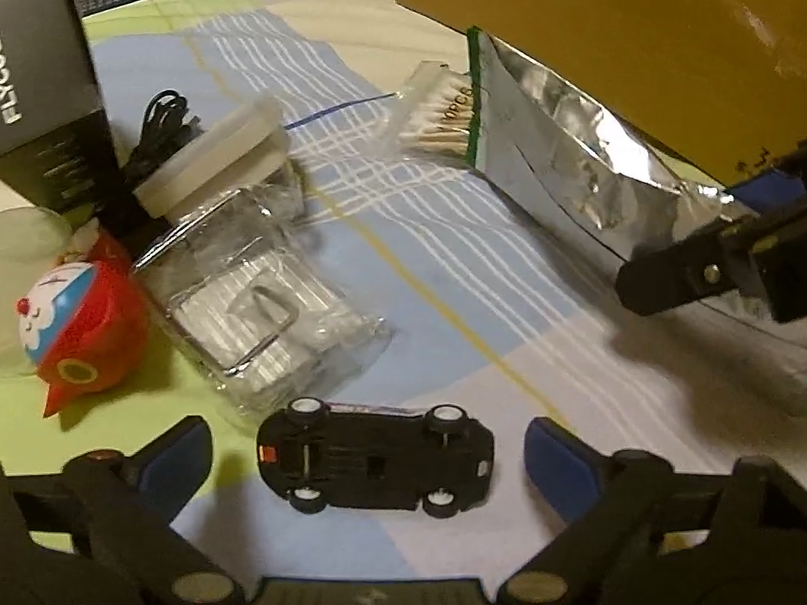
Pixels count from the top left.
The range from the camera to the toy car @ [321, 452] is 153 millimetres.
